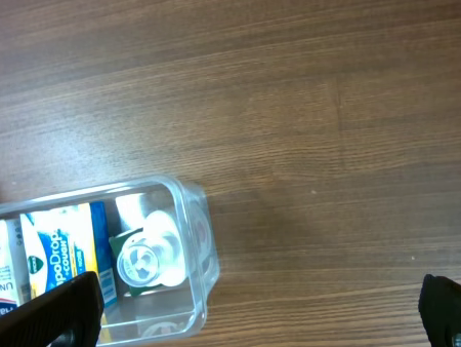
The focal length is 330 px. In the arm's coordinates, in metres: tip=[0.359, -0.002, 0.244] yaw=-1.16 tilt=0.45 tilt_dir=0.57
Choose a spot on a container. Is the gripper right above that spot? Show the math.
Container: pixel (168, 266)
Going straight down, the gripper lands at: (289, 205)
Offset right in the image ≈ -0.119 m
Offset up in the image ≈ -0.060 m
Image right, in the arm's axes = (cos(yaw), sin(yaw)) = (cos(-1.16), sin(-1.16)) = (0.399, -0.917)
Image up, in the arm's axes = (-sin(yaw), cos(yaw)) = (0.917, 0.399)
Move = offset right × image right + offset up × image up = -0.119 × (0.399, -0.917) + (-0.060) × (0.917, 0.399) = (-0.103, 0.085) m
New position = tip + move = (0.359, -0.002) + (-0.103, 0.085) = (0.256, 0.083) m
Distance to move = √((-0.103)² + 0.085²) = 0.134 m
Lined up (within 0.02 m)? 0.134 ≥ 0.02, so no
